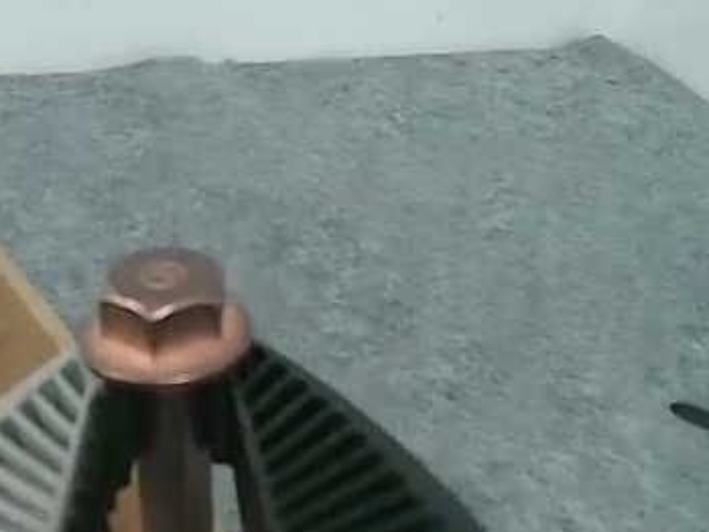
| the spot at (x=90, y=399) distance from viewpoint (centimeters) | 10.9 |
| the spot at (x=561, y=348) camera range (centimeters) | 44.5 |
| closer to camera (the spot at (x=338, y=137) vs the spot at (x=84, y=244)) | spot at (x=84, y=244) |
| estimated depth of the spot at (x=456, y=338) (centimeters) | 42.6 |
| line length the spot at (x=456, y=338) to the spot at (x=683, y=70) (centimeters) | 47.0 |
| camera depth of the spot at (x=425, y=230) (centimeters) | 49.1 |
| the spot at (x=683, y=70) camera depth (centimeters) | 79.1 |
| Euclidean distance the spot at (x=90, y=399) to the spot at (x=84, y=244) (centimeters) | 30.4 |
